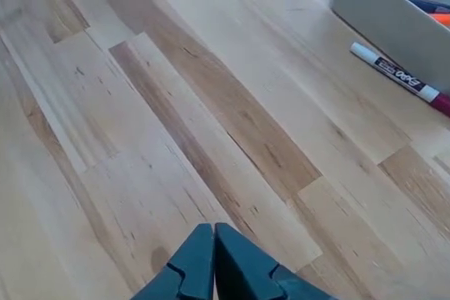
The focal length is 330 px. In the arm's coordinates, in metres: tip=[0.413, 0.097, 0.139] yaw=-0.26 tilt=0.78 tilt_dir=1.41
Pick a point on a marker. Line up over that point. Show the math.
Marker: at (440, 101)
Going straight down, the gripper lands at: (219, 284)
Gap right in the image ≈ 0.204 m
Gap up in the image ≈ 0.155 m
Image right, in the arm's axes = (cos(yaw), sin(yaw)) = (cos(-0.26), sin(-0.26)) = (0.966, -0.257)
Image up, in the arm's axes = (-sin(yaw), cos(yaw)) = (0.257, 0.966)
Move = gap right · image right + gap up · image up = 0.204 · (0.966, -0.257) + 0.155 · (0.257, 0.966) = (0.237, 0.097) m
Target = tip + move = (0.413, 0.097) + (0.237, 0.097) = (0.650, 0.194) m
Distance to move = √(0.237² + 0.097²) = 0.256 m
Lined up before moving (within 0.02 m)? 0.256 ≥ 0.02, so no
